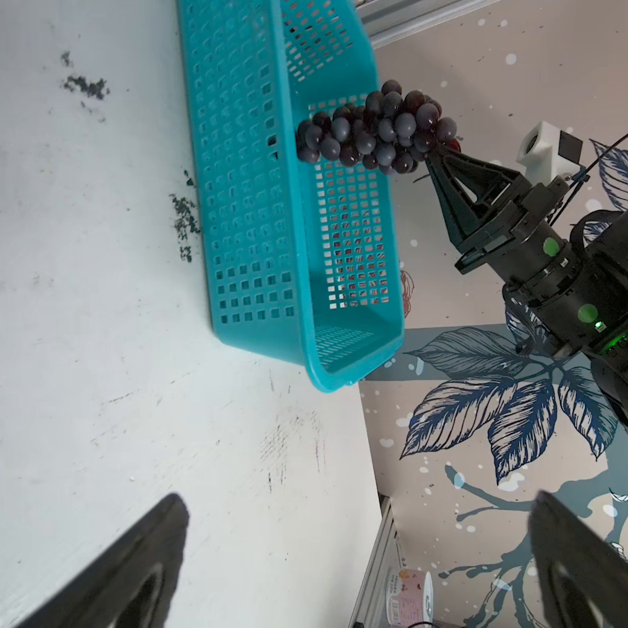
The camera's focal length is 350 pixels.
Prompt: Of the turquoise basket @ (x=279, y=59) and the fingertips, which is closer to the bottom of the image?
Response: The fingertips are nearer the bottom of the image than the turquoise basket @ (x=279, y=59).

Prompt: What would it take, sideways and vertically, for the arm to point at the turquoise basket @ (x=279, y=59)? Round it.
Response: 5 cm left and 12 cm up should do it.

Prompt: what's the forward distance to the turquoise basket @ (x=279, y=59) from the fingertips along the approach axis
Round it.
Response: About 19 cm.

